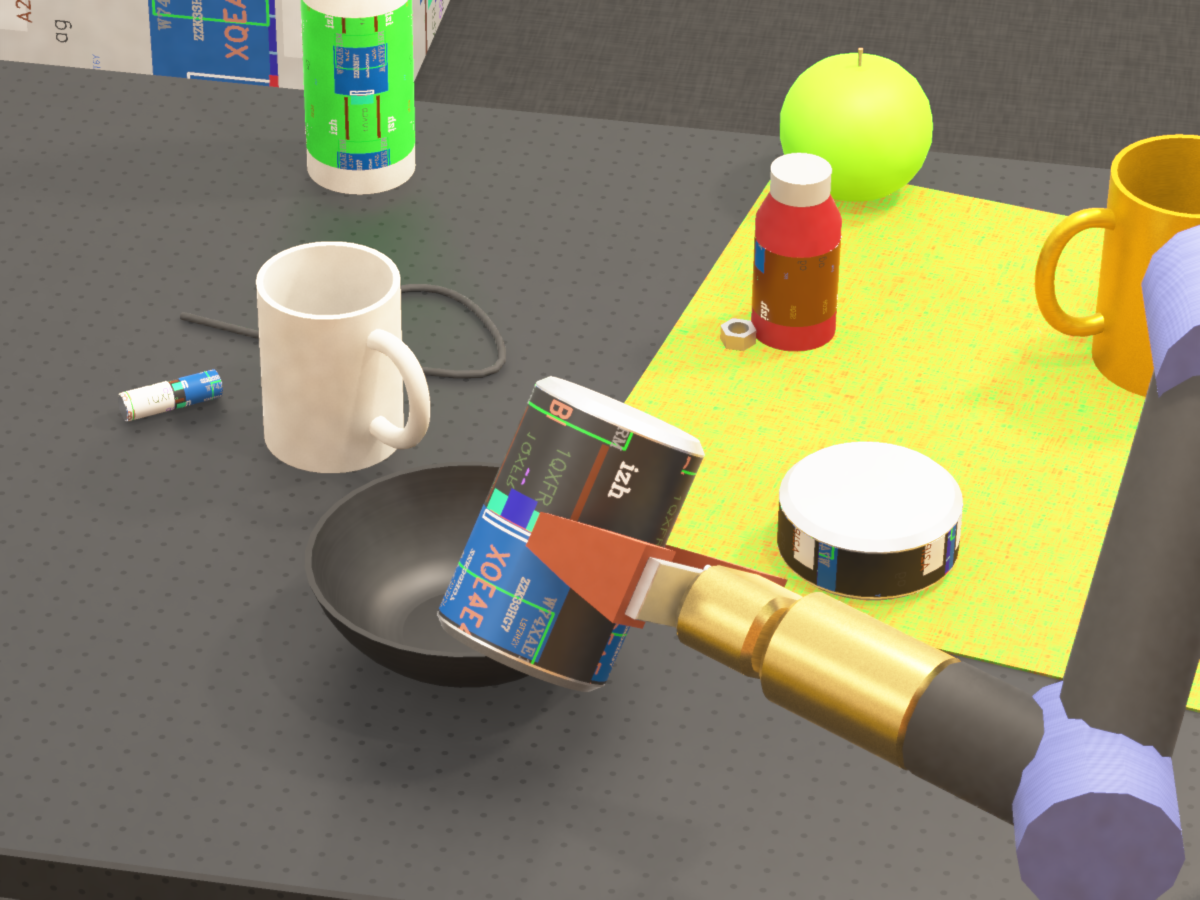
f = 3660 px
Operator: I'd like the distance from the camera to the spot at pixel 911,546.
Robot: 1.66 m
Operator: dist the spot at pixel 911,546 to the battery near 170,395?
Robot: 0.38 m
Operator: As seen in the photo, which lies farther from the camera: the spot at pixel 1057,693 or the battery near 170,395?
Robot: the battery near 170,395
Operator: How far is it from the can near 869,521 over to the bottle near 796,256?
Robot: 0.19 m
Operator: Please compute the straight-line distance between the spot at pixel 1057,693 and the mug near 336,359.
Robot: 0.49 m
